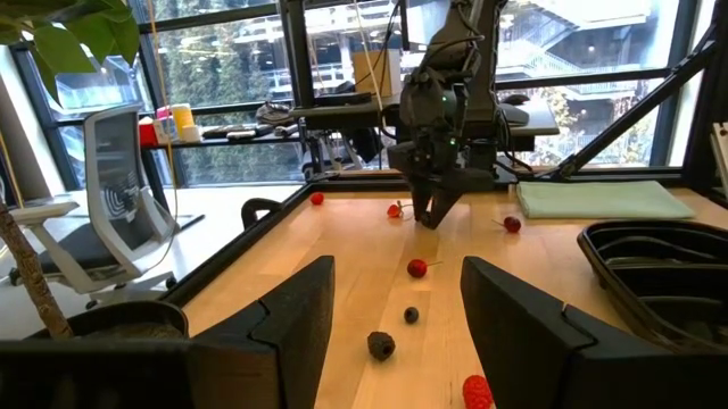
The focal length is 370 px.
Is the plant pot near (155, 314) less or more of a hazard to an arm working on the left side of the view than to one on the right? More.
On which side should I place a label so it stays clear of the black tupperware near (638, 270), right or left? Left.
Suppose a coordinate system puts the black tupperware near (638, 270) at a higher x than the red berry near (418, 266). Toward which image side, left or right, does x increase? Right.
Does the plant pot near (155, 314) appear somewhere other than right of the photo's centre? Yes.
